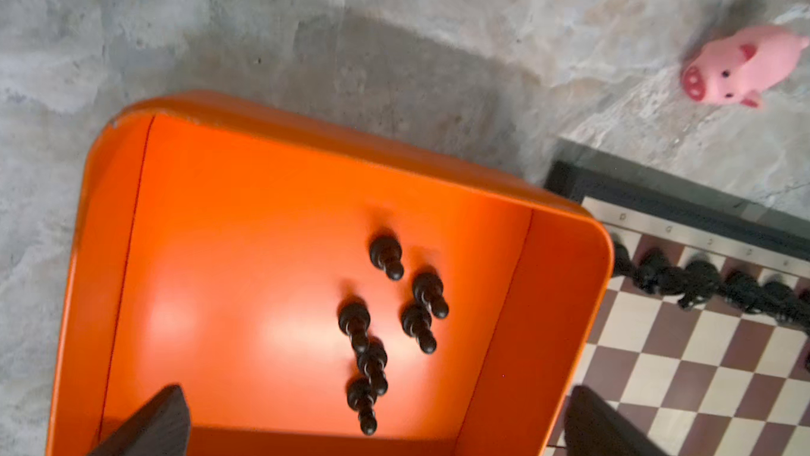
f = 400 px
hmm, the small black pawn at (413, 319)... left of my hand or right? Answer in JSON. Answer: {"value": "right"}
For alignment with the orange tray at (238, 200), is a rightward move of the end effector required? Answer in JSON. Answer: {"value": false}
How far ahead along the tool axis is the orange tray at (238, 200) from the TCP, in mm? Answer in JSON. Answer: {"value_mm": 90}
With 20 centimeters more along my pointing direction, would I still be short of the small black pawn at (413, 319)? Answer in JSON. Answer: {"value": false}
